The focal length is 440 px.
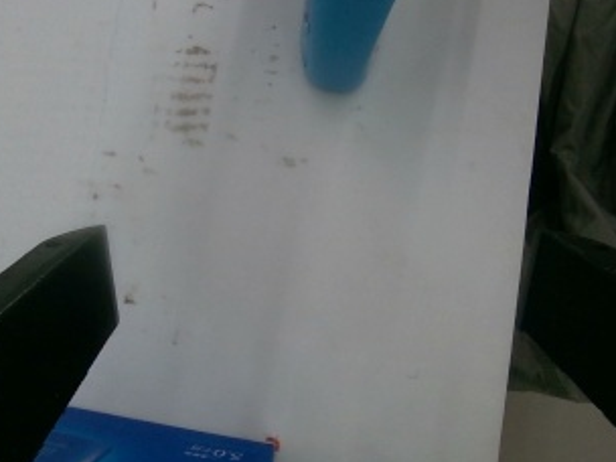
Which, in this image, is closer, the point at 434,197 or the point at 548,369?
the point at 434,197

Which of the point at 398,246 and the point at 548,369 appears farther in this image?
the point at 548,369

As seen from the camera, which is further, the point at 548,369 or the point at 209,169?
the point at 548,369

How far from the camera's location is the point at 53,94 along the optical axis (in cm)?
30.0

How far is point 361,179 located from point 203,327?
0.147m

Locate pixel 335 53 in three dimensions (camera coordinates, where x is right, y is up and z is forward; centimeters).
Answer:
(1.5, 10.1, 25.3)

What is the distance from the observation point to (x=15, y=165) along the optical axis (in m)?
0.296

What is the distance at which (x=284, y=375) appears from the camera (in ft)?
0.959

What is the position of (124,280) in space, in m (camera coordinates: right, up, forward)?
(-0.126, -0.034, 0.293)

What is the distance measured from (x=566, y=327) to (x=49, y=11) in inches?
14.52

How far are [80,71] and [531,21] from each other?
32.0cm

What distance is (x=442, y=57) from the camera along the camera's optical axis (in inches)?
12.27

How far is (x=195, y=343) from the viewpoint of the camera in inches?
11.47

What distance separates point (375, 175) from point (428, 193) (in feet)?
0.123

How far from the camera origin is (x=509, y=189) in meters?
0.307

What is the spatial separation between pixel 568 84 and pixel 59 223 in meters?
0.471

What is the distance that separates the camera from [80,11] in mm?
305

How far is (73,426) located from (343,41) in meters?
0.275

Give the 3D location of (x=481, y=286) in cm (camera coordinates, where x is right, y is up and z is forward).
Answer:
(11.4, -3.7, 30.2)

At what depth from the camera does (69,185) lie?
11.65 inches

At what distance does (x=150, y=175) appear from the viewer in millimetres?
298
